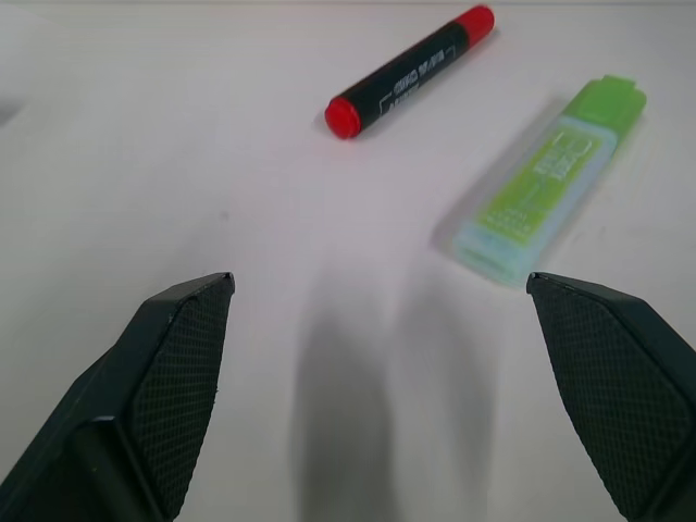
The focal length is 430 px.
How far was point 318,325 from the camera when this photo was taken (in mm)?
137

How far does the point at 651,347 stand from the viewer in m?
0.064

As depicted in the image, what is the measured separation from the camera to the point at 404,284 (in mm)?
146

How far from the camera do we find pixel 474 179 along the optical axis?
172 millimetres

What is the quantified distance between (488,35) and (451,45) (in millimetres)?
36

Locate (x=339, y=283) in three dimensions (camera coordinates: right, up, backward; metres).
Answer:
(-0.001, -0.008, -0.147)

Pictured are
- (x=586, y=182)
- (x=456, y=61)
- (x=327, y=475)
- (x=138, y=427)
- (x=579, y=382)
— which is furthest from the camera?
(x=456, y=61)

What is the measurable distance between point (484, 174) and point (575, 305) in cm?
10.0

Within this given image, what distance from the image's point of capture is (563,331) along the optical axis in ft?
0.288

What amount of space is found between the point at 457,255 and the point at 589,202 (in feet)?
0.186

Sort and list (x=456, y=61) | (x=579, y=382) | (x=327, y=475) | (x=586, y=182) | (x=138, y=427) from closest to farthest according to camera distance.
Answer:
(x=138, y=427) → (x=579, y=382) → (x=327, y=475) → (x=586, y=182) → (x=456, y=61)

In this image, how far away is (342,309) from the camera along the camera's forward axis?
0.141 metres

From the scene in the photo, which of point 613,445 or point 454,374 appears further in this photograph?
point 454,374

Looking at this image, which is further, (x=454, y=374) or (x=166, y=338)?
(x=454, y=374)

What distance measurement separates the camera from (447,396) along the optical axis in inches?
4.83

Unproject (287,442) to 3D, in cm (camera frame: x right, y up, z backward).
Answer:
(-1.5, -4.9, -11.6)

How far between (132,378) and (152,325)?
0.036 ft

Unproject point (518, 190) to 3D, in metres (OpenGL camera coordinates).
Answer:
(0.062, 0.025, -0.153)

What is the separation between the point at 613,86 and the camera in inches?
7.25

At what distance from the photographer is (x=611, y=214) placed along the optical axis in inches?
6.13

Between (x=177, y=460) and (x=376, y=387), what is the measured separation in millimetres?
68

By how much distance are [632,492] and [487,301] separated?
0.077 metres

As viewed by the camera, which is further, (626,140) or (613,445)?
(626,140)
